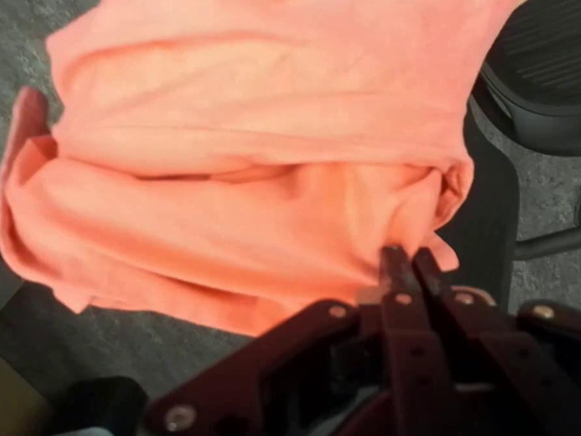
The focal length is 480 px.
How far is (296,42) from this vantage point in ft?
0.54

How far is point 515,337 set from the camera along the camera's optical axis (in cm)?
10.0

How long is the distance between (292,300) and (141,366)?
191.4 cm

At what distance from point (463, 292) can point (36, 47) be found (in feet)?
4.48

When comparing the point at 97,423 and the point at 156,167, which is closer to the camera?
the point at 156,167

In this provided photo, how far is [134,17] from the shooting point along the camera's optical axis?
0.559ft

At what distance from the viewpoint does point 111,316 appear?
175.9cm

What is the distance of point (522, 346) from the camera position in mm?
96

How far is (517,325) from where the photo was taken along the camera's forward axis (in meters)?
0.11

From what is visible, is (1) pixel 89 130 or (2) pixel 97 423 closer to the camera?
(1) pixel 89 130

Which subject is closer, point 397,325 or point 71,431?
point 397,325

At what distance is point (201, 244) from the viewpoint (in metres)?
0.17

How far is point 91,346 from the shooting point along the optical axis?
73.54 inches

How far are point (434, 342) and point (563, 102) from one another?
70.1 cm

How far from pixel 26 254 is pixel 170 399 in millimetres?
145

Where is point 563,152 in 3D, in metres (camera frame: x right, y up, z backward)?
(0.396, 0.095, -0.672)

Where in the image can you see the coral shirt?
[241,174]

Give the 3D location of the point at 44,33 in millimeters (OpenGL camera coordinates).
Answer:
(-603, 454, -1205)
